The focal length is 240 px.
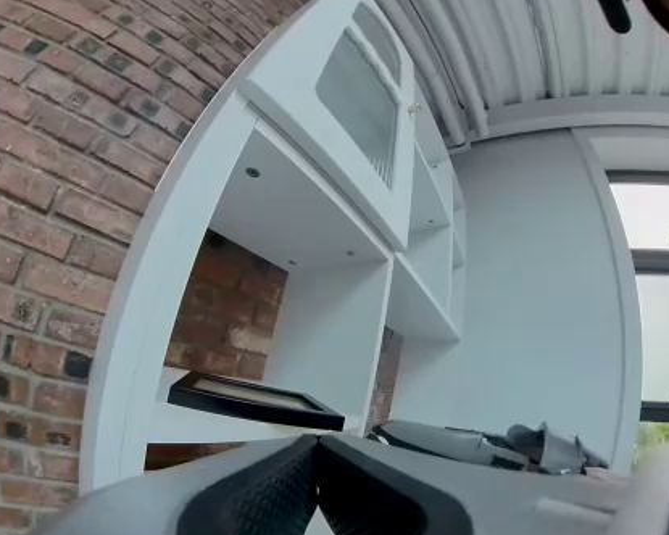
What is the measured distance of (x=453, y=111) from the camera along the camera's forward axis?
1.266 meters

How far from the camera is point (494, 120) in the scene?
56.17 inches

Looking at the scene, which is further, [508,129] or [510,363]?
[508,129]

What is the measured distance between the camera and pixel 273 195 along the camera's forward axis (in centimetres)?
28.0

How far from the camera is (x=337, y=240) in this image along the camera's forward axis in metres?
0.349

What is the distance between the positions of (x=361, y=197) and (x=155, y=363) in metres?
0.261

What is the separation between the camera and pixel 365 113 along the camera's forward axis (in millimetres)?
342

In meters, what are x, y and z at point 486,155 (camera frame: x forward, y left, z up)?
(1.490, -1.004, 0.782)

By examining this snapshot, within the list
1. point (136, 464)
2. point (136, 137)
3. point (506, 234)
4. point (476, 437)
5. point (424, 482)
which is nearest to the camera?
point (424, 482)

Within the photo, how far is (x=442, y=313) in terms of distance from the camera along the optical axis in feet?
2.056

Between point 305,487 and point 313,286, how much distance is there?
37.2 cm

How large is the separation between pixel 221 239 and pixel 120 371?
41.2 cm

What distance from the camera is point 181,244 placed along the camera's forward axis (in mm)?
138

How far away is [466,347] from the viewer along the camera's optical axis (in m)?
0.881

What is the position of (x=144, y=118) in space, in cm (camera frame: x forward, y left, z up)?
(36.0, 34.1, 29.8)

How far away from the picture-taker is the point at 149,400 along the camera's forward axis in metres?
0.104

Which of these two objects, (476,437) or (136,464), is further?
(476,437)

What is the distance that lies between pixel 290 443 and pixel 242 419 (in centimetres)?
10.0

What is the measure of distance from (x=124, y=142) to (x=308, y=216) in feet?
1.210

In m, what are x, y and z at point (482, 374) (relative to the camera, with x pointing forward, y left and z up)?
(0.806, -0.585, -0.390)

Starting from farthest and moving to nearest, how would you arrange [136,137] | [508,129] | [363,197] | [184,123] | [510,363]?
[508,129]
[510,363]
[184,123]
[136,137]
[363,197]

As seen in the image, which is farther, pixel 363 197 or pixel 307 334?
pixel 307 334

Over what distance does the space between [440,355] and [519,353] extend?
326 mm
